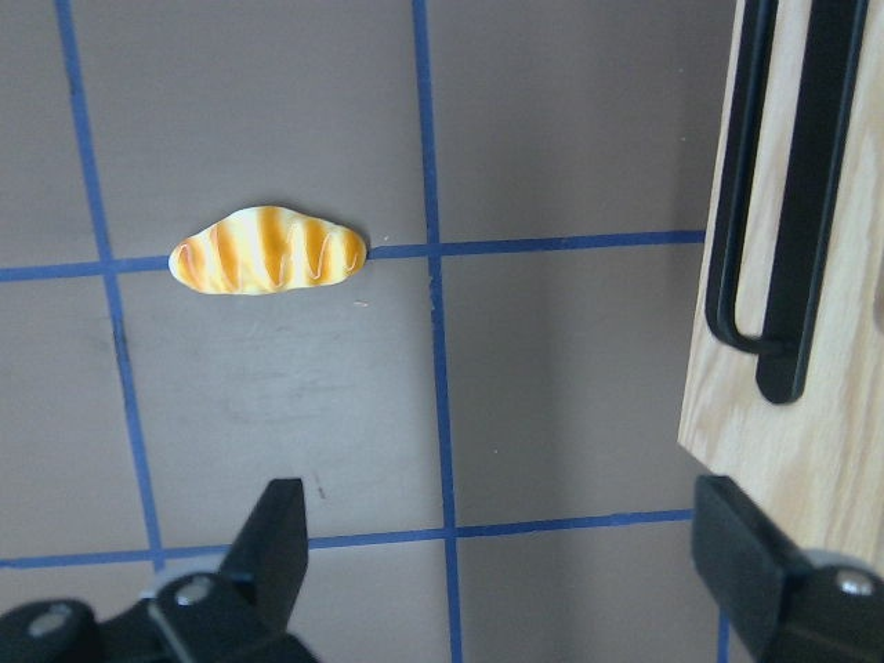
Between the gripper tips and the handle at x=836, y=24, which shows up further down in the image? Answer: the gripper tips
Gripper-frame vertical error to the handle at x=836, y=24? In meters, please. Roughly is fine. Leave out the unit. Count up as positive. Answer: 0.13
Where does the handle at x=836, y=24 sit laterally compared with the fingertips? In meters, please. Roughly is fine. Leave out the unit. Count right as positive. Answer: 0.13
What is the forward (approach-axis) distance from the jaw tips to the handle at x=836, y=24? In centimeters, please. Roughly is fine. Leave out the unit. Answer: 11
